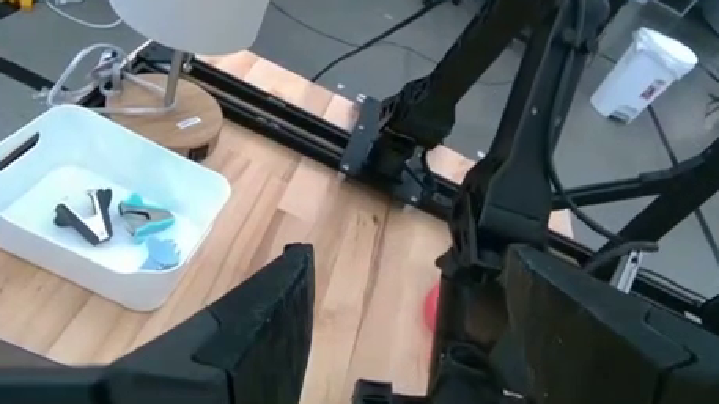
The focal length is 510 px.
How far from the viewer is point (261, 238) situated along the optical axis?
0.605 meters

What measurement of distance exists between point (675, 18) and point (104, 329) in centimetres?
633.9

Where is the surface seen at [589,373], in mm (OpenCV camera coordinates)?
(34, 25, 75)

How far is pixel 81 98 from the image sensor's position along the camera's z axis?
59.6 centimetres

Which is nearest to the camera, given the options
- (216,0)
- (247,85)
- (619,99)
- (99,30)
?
(216,0)

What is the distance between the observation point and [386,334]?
58.5 cm

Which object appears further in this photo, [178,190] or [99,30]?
[99,30]

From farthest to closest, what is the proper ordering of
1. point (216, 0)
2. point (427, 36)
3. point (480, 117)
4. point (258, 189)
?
point (427, 36), point (480, 117), point (258, 189), point (216, 0)

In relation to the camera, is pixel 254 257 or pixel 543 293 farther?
pixel 254 257

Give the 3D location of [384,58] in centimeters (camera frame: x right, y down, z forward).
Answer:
(14.5, -82.5, 290.0)

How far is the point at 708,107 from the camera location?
489.7cm

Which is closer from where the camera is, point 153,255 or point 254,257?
point 153,255

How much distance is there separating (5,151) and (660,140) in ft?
13.885

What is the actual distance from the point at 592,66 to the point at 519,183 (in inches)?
167.43

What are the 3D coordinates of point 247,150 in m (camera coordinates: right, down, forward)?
(-0.152, -0.071, 0.694)

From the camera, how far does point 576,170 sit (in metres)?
2.886

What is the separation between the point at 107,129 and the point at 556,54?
0.435 meters

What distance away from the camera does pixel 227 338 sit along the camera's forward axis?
0.217 ft

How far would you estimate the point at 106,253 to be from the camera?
49.9 centimetres

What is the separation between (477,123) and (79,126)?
249.6 cm

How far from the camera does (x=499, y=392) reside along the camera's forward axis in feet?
1.182

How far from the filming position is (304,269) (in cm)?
9.3

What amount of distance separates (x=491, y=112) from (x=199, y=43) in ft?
8.707
